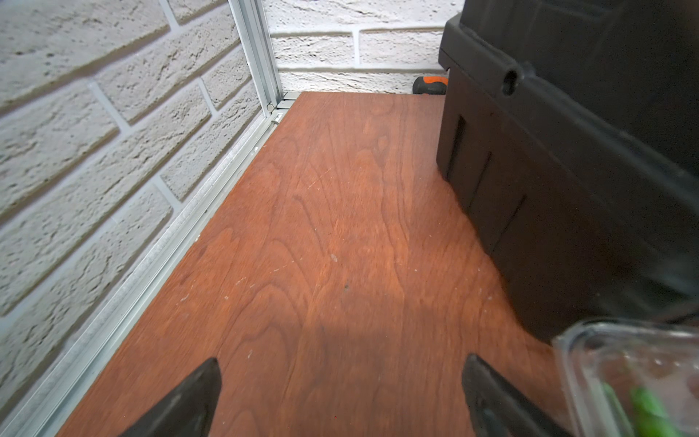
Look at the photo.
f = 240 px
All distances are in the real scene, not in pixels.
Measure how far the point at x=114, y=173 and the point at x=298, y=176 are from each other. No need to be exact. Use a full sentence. In the real scene, the point at x=114, y=173 and the point at x=298, y=176 are separated by 168 millimeters, point to point.
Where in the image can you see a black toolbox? x=567, y=152
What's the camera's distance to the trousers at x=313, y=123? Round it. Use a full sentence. I can't spot any trousers.
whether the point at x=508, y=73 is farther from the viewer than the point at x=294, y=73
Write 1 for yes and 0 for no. 0
